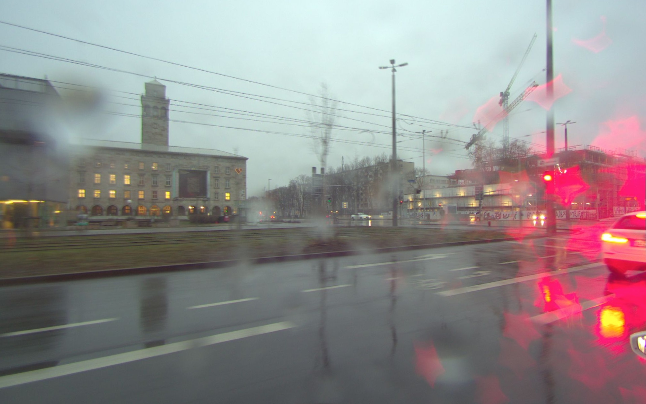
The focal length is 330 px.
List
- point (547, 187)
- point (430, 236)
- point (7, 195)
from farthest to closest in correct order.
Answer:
point (7, 195) → point (547, 187) → point (430, 236)

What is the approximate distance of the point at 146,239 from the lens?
14008mm

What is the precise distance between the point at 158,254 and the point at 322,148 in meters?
6.42

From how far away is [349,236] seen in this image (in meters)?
14.5

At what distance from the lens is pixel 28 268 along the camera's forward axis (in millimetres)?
7026

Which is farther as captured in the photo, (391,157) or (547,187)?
(391,157)

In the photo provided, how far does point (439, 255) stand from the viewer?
1022 cm

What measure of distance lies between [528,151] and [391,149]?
485 inches

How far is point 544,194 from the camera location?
19777 mm

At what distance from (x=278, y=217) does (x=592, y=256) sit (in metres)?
50.2

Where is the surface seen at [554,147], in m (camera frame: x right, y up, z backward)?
(13.28, 3.16, -19.21)

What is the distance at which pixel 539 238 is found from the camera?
65.0 feet

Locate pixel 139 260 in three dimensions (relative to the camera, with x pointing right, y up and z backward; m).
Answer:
(-4.66, -1.34, -8.31)

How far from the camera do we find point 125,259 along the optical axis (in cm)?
847

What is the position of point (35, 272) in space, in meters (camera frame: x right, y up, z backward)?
(-5.87, -1.32, -6.71)

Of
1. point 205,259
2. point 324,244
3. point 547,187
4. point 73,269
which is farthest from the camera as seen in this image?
point 547,187

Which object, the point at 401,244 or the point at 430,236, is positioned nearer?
the point at 401,244

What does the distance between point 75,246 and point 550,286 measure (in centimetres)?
2331

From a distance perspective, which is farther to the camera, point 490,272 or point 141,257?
point 141,257

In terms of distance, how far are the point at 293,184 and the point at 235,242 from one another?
123ft

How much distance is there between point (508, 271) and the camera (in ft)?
24.5

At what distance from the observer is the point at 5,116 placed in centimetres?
2979

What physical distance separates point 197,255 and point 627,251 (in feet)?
33.3
